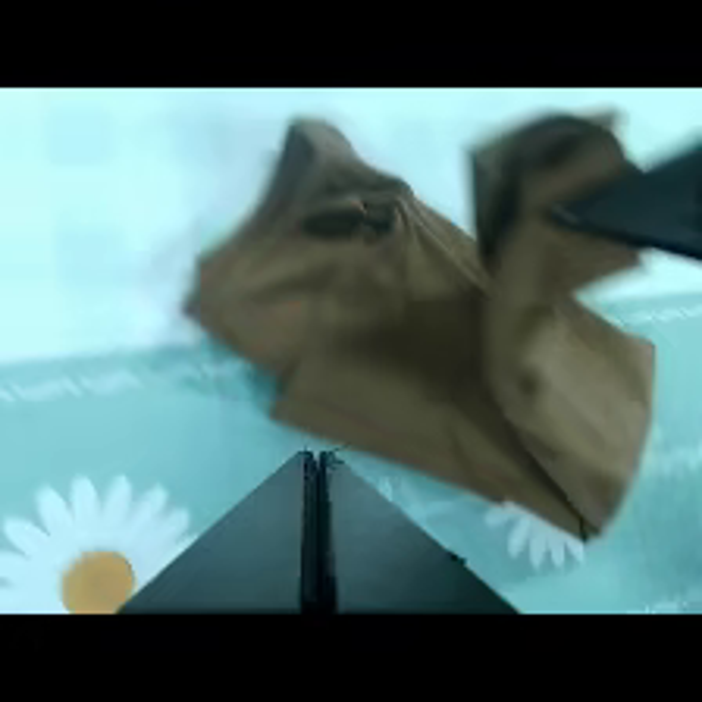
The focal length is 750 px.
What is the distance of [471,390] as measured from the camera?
501 millimetres

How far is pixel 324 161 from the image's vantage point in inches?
19.18

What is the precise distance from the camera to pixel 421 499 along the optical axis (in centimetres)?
48.5

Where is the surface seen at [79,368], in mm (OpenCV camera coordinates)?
(-135, 3, 412)

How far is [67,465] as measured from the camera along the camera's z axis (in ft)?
1.306

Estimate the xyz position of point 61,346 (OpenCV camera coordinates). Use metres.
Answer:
(-0.145, -0.009, 0.410)

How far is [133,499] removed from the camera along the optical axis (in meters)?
0.408

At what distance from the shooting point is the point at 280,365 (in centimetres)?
45.8

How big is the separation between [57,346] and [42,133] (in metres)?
0.123

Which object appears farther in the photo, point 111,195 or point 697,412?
point 697,412

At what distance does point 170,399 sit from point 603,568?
1.086ft

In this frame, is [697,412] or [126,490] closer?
[126,490]

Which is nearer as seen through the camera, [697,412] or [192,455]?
[192,455]

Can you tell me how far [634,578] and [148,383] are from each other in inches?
14.81

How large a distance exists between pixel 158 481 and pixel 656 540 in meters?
0.377

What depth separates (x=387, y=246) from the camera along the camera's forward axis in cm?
49.2

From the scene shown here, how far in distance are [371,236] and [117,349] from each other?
0.177 m

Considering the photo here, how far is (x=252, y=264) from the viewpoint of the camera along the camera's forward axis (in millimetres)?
457

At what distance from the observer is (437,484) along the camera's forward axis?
492 mm

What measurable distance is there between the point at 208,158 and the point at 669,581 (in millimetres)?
449

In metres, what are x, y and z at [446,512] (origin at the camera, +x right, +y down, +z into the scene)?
(0.078, 0.097, 0.491)
